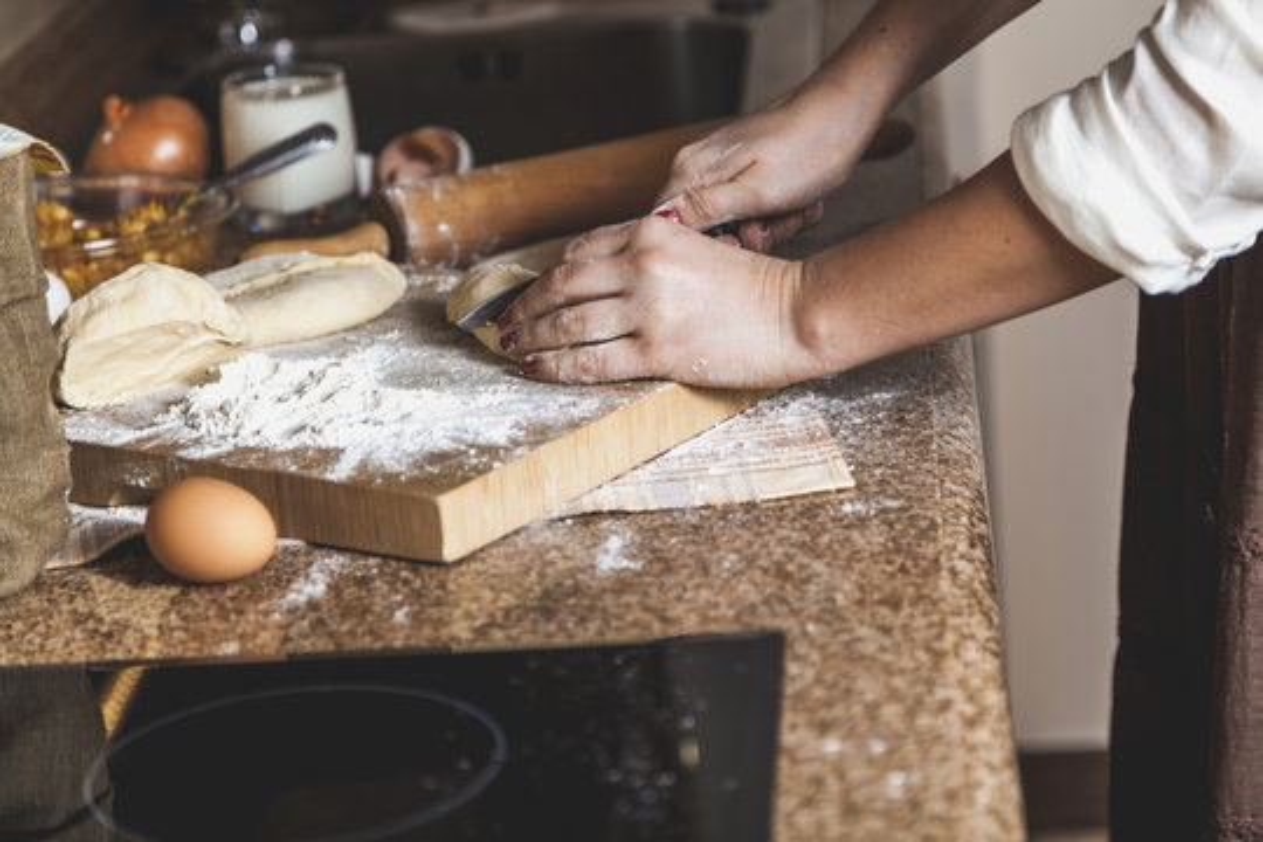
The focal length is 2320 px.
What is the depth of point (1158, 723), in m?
1.290
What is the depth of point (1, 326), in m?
0.975
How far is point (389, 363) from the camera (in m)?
1.134
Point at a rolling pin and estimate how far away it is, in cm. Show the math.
Position in the image: (525, 199)
Edge pixels: (244, 256), (903, 125)
Apparent size = sqrt((903 - 244)^2 + (256 - 125)^2) = 672 px
True size: about 38.6 cm
Distance = focal length * true size / apparent size = 2320 * 38.6 / 672 = 133.3 cm
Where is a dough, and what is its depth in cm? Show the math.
Position in the image: (209, 319)
Edge pixels: (64, 356), (401, 272)
Apparent size = sqrt((401 - 64)^2 + (356 - 272)^2) = 347 px
True size: about 16.8 cm
Distance = focal length * true size / apparent size = 2320 * 16.8 / 347 = 112.3 cm
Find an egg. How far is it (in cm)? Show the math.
Position in the image: (209, 532)
Edge pixels: (146, 520), (274, 541)
Apparent size = sqrt((274 - 146)^2 + (541 - 520)^2) = 130 px
True size: about 5.5 cm
Distance = focal length * true size / apparent size = 2320 * 5.5 / 130 = 98.2 cm
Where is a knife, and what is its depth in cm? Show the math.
Position in the image: (518, 288)
Edge pixels: (457, 321), (735, 223)
Apparent size = sqrt((735 - 457)^2 + (321 - 223)^2) = 295 px
True size: about 14.5 cm
Distance = focal length * true size / apparent size = 2320 * 14.5 / 295 = 114.0 cm
